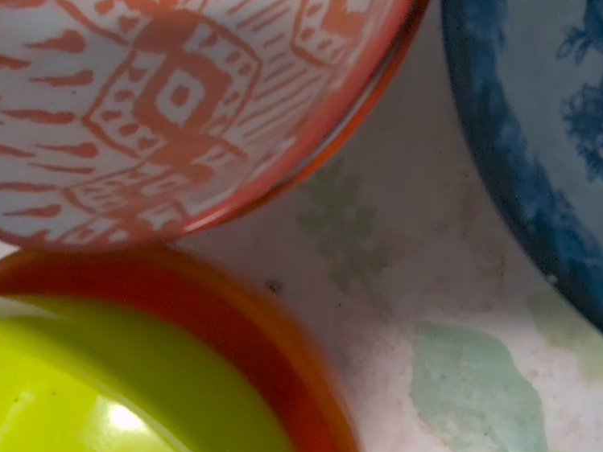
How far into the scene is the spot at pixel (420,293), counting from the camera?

about 5.9 in

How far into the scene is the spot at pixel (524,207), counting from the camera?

about 3.0 in

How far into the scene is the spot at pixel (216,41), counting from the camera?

about 5.1 in

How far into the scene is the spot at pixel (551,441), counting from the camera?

about 5.7 in

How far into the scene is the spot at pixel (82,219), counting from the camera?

about 3.8 in

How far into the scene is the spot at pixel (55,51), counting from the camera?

about 5.1 in

